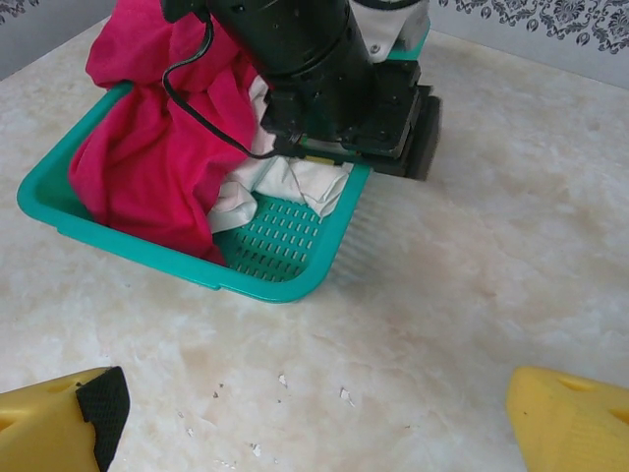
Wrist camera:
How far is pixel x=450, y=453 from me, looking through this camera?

That's 27.9 cm.

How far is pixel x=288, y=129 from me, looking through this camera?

That's 23.9 cm.

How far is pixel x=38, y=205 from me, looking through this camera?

That's 30.9 cm.

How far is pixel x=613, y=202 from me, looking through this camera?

That's 38.0 cm.

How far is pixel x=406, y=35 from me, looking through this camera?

That's 26.4 cm.

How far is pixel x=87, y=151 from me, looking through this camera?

That's 33.0 cm.

